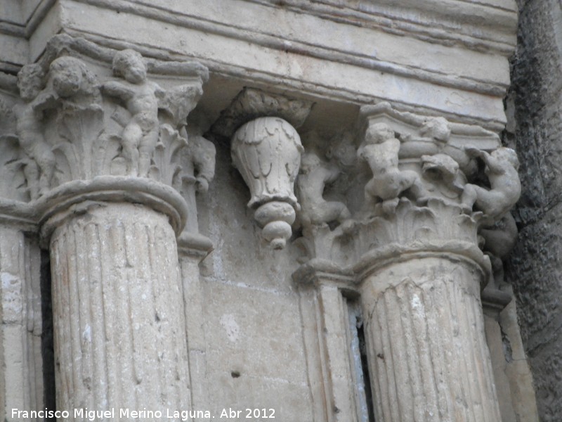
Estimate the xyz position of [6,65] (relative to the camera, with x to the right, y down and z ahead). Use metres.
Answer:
(-1.01, -0.53, 10.25)

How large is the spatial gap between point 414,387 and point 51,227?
154 centimetres

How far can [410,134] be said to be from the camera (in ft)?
36.2

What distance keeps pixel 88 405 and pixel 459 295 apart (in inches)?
84.0

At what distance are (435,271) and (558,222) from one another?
0.82 meters

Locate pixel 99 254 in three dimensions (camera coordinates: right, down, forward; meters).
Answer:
(-0.61, 0.15, 9.44)

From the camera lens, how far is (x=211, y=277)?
10.7 metres

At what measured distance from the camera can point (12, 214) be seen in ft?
32.0

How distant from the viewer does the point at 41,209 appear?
974 cm

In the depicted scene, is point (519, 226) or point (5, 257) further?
point (519, 226)

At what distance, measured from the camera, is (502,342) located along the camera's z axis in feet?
37.7

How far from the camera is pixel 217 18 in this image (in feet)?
34.9

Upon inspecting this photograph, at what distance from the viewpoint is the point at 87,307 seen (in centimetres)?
928

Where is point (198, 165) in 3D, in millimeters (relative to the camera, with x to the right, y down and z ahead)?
(-317, -174, 10736)

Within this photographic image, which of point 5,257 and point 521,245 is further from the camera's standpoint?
point 521,245

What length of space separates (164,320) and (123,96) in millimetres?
984

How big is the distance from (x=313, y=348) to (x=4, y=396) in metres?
1.79

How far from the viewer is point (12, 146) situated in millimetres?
10040

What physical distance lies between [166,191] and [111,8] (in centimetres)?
85

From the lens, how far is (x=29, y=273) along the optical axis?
383 inches
